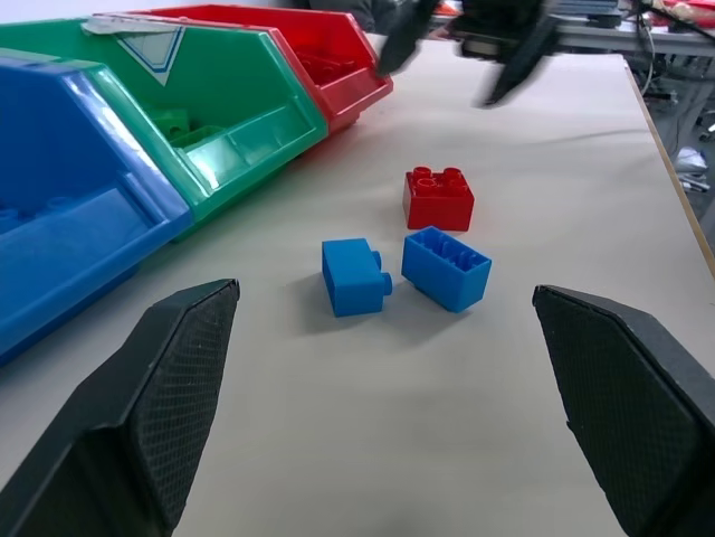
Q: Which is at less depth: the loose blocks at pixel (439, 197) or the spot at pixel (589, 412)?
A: the spot at pixel (589, 412)
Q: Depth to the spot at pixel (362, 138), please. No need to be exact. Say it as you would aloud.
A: thirty-four centimetres
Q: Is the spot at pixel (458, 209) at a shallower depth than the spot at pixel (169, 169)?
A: no
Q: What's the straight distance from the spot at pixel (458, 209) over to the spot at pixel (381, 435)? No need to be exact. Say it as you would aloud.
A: thirteen centimetres
